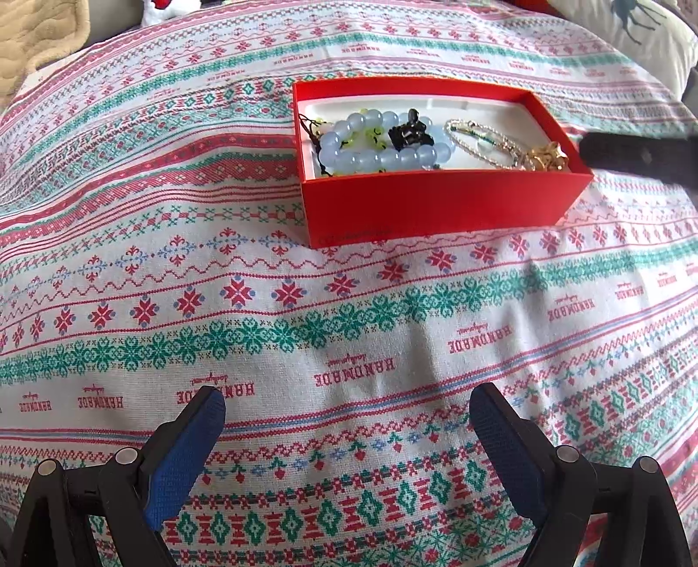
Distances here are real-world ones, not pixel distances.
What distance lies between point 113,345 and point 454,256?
0.676 feet

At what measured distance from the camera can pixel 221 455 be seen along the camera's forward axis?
0.13 metres

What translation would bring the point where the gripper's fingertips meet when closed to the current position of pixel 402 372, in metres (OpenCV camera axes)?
(0.027, 0.005, 0.026)

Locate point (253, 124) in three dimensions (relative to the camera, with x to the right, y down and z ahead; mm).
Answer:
(-75, -132, 218)

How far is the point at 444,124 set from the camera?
0.19 meters

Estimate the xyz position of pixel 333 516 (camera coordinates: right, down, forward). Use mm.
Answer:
(-7, 101, 119)

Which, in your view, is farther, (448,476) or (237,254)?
(237,254)

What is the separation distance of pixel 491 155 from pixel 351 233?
0.355ft

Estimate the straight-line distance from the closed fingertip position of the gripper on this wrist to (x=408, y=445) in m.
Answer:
0.05

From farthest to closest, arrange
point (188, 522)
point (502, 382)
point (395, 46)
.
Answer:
point (395, 46), point (502, 382), point (188, 522)

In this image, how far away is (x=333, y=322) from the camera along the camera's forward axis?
16.6cm

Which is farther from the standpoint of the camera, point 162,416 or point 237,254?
point 237,254

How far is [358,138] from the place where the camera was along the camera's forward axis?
0.549ft

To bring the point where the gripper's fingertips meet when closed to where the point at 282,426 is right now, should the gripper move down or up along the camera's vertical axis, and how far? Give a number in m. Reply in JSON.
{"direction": "down", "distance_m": 0.028}

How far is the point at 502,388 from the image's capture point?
0.15m

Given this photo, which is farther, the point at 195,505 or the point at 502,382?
the point at 502,382

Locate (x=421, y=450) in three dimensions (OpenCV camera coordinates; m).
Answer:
(0.035, 0.077, 0.139)

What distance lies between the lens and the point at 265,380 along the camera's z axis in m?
0.15

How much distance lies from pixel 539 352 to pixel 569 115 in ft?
1.03

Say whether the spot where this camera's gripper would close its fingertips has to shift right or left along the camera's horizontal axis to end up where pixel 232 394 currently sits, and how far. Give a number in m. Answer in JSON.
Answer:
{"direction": "left", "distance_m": 0.056}

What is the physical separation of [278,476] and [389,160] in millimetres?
168

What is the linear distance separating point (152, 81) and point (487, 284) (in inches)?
15.39

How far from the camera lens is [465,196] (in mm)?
163

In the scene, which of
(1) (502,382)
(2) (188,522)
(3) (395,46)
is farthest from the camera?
(3) (395,46)

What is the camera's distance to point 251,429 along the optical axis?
0.14 metres

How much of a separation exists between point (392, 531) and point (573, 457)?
0.09m

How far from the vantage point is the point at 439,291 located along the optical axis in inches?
6.91
